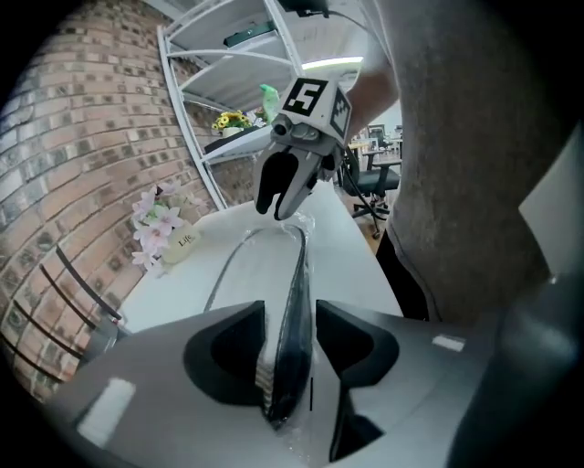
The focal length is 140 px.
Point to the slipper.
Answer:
(297, 270)

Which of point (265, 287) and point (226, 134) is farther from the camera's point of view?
point (226, 134)

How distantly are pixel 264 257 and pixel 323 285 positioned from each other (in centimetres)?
11.6

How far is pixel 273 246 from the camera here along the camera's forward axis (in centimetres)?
24.8

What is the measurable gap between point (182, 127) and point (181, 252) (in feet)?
2.069

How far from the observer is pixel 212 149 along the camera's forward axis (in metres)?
0.571

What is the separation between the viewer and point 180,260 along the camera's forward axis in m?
0.300

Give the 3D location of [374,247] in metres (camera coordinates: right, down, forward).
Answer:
(0.752, 0.140, 1.124)

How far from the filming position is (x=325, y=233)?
23.4 cm

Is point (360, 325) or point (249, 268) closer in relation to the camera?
point (360, 325)

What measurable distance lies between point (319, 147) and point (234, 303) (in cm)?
23.3

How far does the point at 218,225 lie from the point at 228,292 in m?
0.313

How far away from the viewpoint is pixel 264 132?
1.621 feet

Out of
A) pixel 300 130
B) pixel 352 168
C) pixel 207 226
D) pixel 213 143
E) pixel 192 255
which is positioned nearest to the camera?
pixel 300 130

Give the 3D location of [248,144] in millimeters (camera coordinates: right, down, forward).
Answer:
(-216, -440, 608)

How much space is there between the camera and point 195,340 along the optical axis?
0.154ft

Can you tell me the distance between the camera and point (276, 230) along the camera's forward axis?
29.1 cm

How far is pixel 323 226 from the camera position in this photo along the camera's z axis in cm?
25.4
